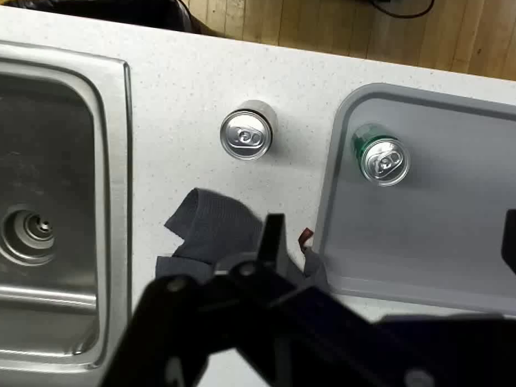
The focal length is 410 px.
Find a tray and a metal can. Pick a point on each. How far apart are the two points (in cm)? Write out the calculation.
Tray: pixel (410, 234), depth ≈ 58.5 cm
Metal can: pixel (382, 157), depth ≈ 44.3 cm
Gap across the image ≈ 11.9 cm
Depth gap = 58.5 - 44.3 = 14.2 cm
Total distance = √(gap across the image² + depth gap²) = √(11.9² + 14.2²) = 18.5 cm
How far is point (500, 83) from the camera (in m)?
0.526
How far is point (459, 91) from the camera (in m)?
0.528
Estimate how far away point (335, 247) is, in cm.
58.4
